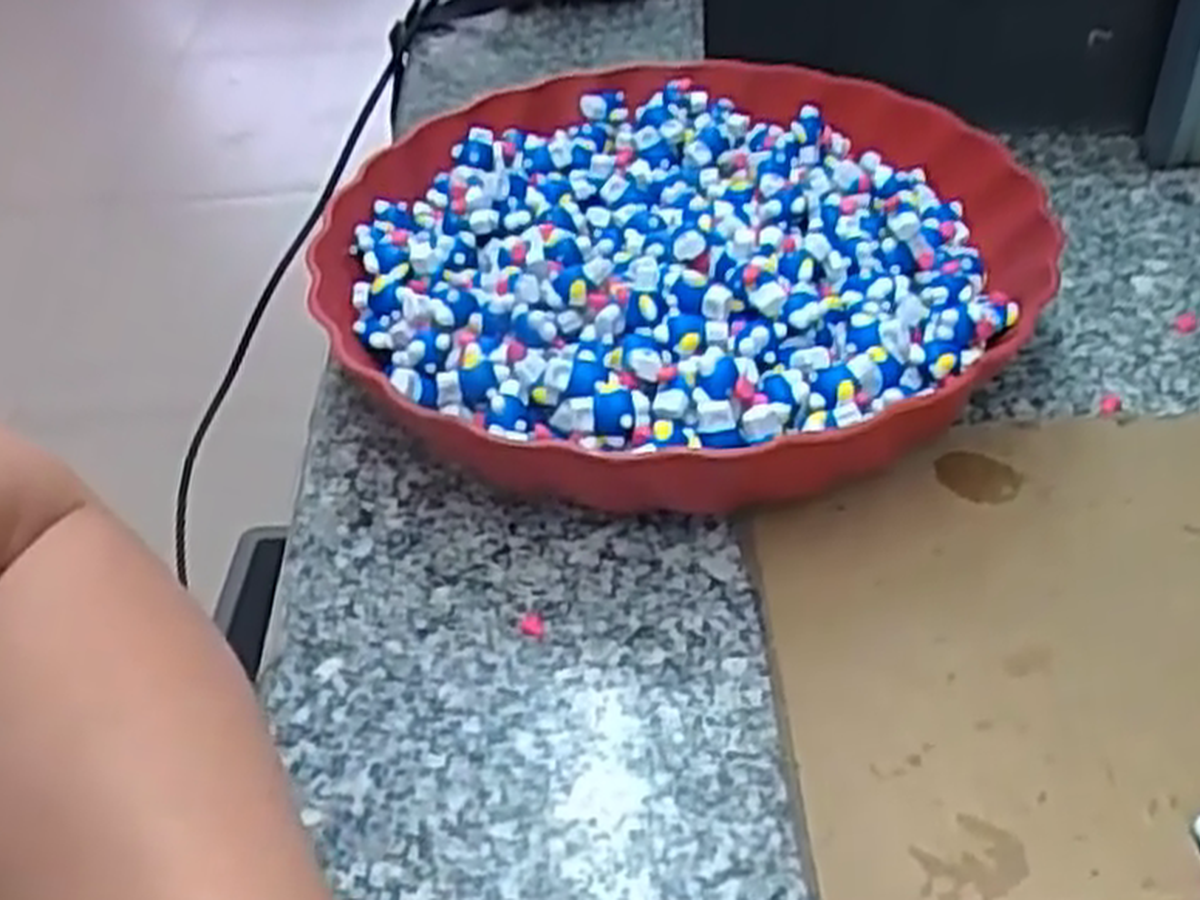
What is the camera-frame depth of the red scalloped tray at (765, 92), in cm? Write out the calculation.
Edges: (309, 281), (1060, 281)
Actual size across the view ≈ 26.8 cm
Size in pixels = 1060 - 309 = 751 px
Focal length ≈ 1220 px
Distance from the camera = focal length * actual size / size in pixels = 1220 * 26.8 / 751 = 43.5 cm
